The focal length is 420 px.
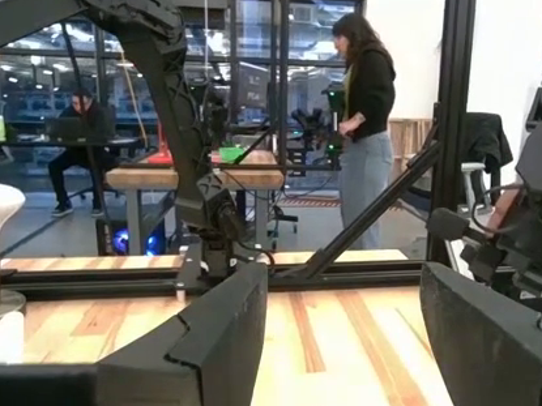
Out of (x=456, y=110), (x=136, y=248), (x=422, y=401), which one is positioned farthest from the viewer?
(x=136, y=248)

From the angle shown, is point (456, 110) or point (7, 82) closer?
point (456, 110)

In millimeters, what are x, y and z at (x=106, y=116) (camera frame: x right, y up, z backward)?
(-1336, 705, -3587)

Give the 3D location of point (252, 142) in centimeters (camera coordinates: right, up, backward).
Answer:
(-8.9, 31.1, -221.3)

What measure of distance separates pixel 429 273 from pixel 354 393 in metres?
0.37

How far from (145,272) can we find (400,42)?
3.43m

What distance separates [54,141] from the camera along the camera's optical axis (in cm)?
355.0

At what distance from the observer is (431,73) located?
3.46m

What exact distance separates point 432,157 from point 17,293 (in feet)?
2.08

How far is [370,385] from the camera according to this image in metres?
0.43

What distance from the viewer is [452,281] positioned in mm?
89

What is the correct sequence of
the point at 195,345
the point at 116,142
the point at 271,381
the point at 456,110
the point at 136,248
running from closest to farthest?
1. the point at 195,345
2. the point at 271,381
3. the point at 456,110
4. the point at 136,248
5. the point at 116,142

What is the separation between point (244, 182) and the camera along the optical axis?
1815 millimetres

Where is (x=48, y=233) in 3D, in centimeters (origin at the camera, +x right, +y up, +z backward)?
(-176.4, -24.1, -353.1)

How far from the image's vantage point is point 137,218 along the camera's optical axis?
1918mm

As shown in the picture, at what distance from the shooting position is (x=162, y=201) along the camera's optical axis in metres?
2.62

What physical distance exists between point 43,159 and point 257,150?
2.46 m

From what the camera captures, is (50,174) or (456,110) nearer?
(456,110)

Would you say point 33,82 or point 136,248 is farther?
point 33,82

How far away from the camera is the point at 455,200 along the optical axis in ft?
2.10

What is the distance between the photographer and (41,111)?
3.78m

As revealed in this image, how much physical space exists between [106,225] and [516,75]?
10.930 feet

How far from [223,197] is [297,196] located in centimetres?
310.6
